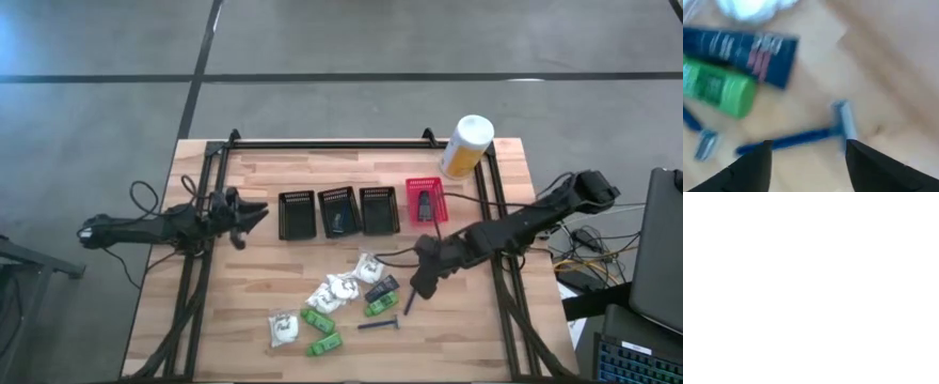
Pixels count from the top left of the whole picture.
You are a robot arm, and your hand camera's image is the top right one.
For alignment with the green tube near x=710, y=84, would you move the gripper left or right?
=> left
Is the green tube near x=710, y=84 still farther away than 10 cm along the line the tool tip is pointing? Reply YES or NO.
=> NO
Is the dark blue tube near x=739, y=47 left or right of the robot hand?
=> left
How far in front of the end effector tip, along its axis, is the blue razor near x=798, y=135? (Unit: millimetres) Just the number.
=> 72
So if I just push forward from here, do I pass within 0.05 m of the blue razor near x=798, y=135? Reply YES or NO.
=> YES
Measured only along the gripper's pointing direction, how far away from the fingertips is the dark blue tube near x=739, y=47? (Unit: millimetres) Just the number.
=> 85
